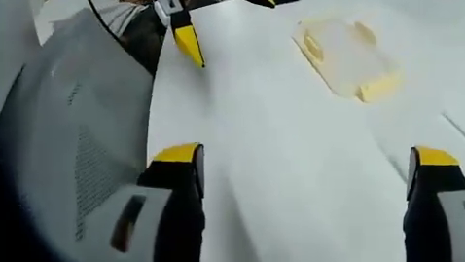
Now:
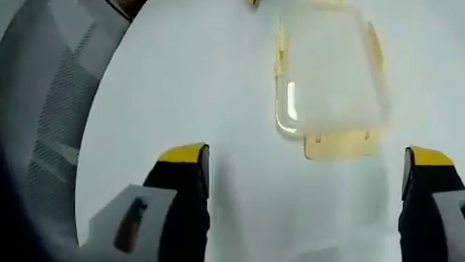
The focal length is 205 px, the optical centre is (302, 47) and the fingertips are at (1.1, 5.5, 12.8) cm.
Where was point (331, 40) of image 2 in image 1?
[334, 40]
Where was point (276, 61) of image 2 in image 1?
[310, 58]
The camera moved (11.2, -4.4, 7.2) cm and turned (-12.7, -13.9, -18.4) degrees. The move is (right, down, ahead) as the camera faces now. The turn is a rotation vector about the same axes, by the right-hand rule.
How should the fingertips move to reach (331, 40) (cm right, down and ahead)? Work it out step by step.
Same point in image 1: (334, 40)
Lens distortion: small
With the camera's turn undone = (334, 40) rotated by (12.7, 13.9, 18.4) degrees = (397, 12)
Parallax in x = 397 − 331 = 66 px
Pixels from centre = 397 − 302 = 95 px
Depth = (focal length × move right − pixels from centre × move ahead) ÷ parallax = (205 × 11.2 − 95 × 7.2) ÷ 66 = (2296 − 684) ÷ 66 = 1612 ÷ 66 = 24.4 cm
Right of the camera = (x − centre x) × depth ÷ focal length = (331 − 302) × 24.4 ÷ 205 = 3.5 cm
Down from the camera = (y − centre y) × depth ÷ focal length = (40 − 47) × 24.4 ÷ 205 = -0.8 cm
Offset = (right, down, depth) − fingertips = (3.5, -0.8, 24.4) − (1.1, 5.5, 12.8) = (2.4, -6.3, 11.6) cm
Is that point where the fingertips would close? no
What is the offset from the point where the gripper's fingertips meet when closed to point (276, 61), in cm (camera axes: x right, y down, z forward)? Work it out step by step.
Same point in image 1: (310, 58)
Lens distortion: small
With the camera's turn undone = (310, 58) rotated by (12.7, 13.9, 18.4) degrees = (364, 23)
Parallax in x = 364 − 276 = 88 px
Pixels from centre = 364 − 302 = 62 px
Depth = (focal length × move right − pixels from centre × move ahead) ÷ parallax = (205 × 11.2 − 62 × 7.2) ÷ 88 = (2296 − 446.4) ÷ 88 = 1849.6 ÷ 88 = 21.0 cm
Right of the camera = (x − centre x) × depth ÷ focal length = (276 − 302) × 21.0 ÷ 205 = -2.7 cm
Down from the camera = (y − centre y) × depth ÷ focal length = (61 − 47) × 21.0 ÷ 205 = 1.4 cm
Offset = (right, down, depth) − fingertips = (-2.7, 1.4, 21.0) − (1.1, 5.5, 12.8) = (-3.8, -4.1, 8.2) cm
Is that point where the fingertips would close? no
